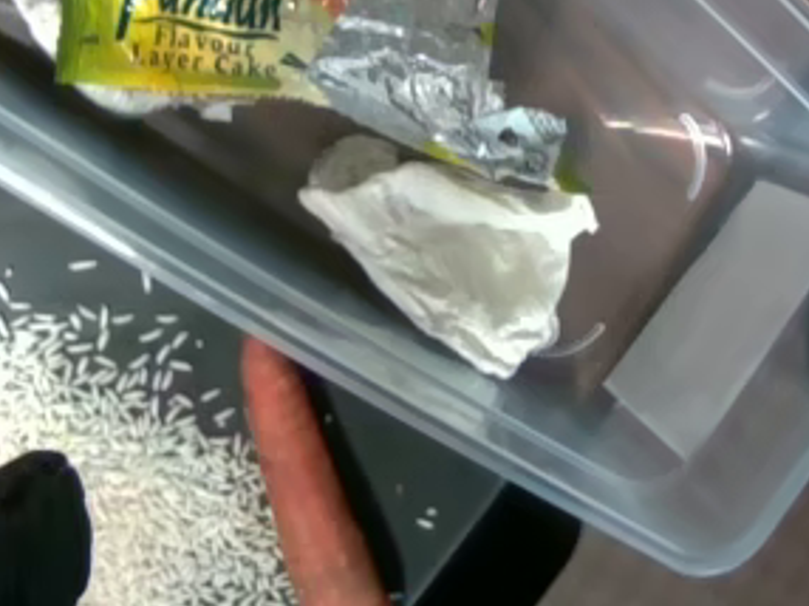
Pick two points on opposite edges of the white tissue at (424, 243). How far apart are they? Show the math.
Real size ≈ 8.0 cm
Edges: (302, 198), (559, 293)
Size in pixels = √((559 - 302)² + (293 - 198)²) = 274 px
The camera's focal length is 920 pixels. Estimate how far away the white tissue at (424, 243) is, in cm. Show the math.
Depth = focal length · real size / size in pixels = 920 · 8.0 / 274 = 26.9 cm
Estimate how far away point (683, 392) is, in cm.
29.3
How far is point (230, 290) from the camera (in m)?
0.20
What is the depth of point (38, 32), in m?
0.22
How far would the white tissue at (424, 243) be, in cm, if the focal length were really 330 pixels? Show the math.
Depth = focal length · real size / size in pixels = 330 · 8.0 / 274 = 9.6 cm
